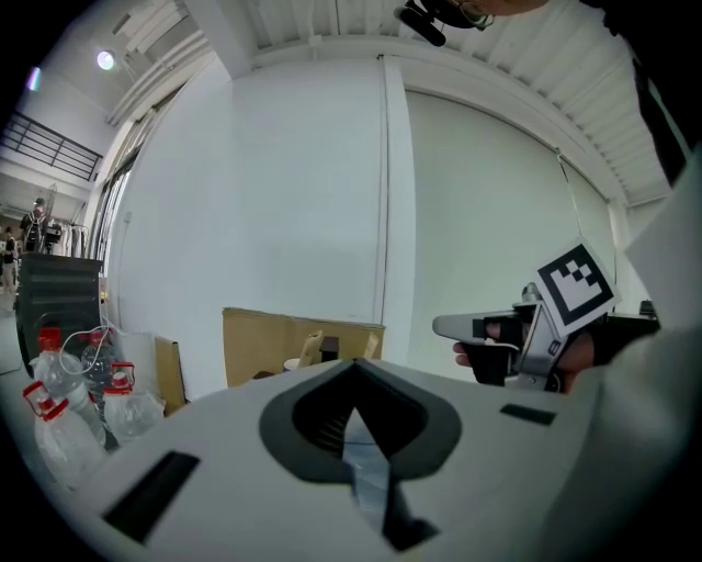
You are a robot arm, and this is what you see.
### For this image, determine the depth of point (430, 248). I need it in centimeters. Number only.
72.3

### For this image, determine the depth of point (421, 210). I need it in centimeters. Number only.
72.6

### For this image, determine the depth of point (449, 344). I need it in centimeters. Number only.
70.9

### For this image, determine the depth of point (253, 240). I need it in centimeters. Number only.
56.2

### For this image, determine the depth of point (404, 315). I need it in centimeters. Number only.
51.4

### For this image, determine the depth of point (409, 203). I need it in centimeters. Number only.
52.3

